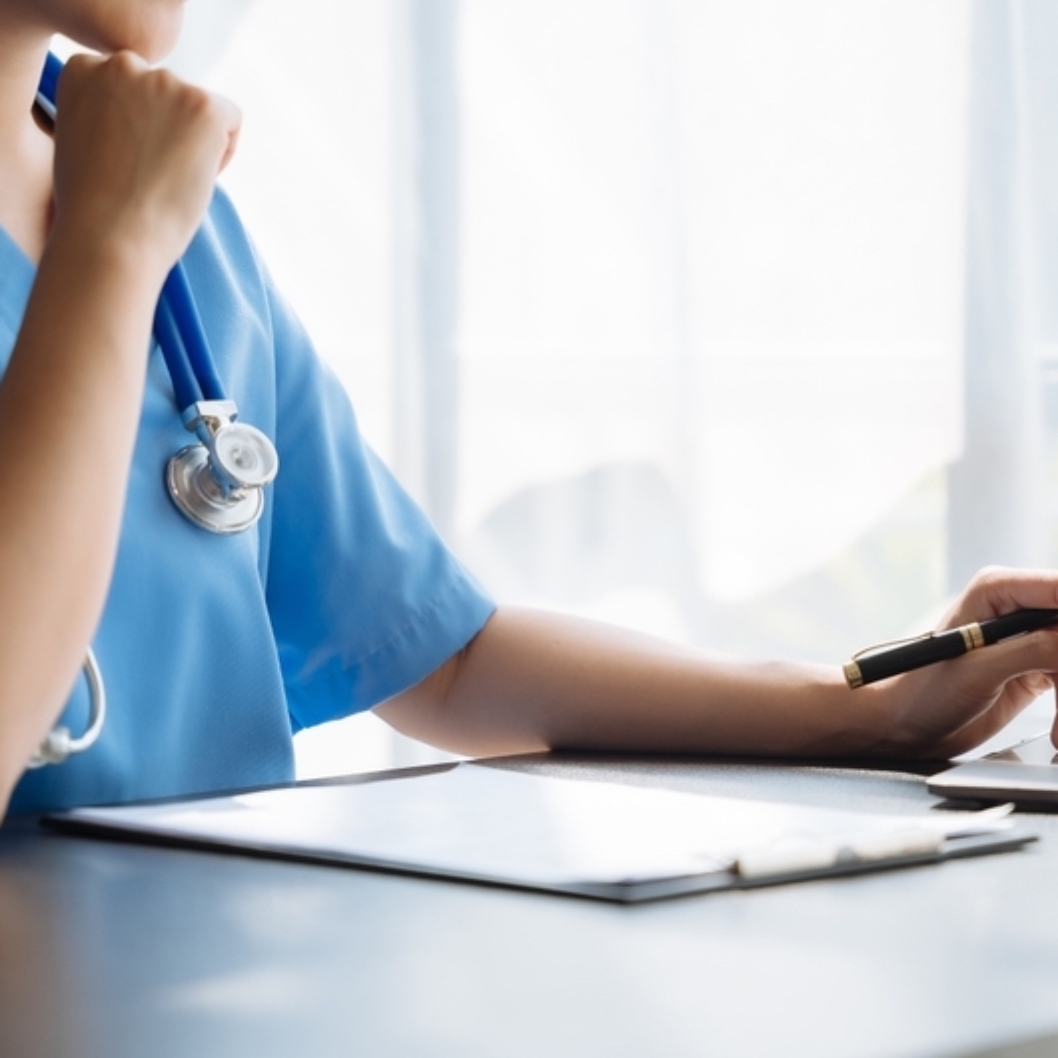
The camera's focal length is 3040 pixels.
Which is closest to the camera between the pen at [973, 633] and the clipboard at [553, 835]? clipboard
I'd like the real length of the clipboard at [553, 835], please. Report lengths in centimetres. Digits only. 31.6
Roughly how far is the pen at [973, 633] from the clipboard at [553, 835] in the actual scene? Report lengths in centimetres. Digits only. 27.0
